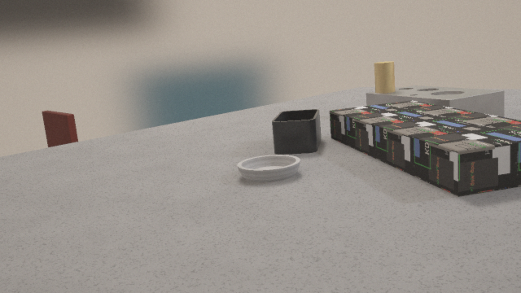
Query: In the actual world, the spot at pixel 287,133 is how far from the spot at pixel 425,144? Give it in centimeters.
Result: About 18 centimetres.
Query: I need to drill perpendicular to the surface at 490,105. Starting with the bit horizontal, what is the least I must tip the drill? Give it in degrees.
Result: About 0°.
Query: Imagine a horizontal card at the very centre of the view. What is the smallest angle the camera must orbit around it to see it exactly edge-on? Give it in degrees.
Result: About 12°.
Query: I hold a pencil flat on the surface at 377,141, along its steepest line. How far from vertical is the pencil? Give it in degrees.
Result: About 0°.
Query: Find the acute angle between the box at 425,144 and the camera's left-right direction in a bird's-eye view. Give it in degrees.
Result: About 77°.
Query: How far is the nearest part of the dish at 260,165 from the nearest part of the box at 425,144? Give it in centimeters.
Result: About 8 centimetres.
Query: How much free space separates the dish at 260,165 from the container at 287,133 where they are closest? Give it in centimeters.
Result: About 6 centimetres.
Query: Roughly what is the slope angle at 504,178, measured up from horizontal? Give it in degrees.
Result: About 90°.
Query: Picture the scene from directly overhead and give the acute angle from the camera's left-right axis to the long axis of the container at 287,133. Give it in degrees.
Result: About 80°.
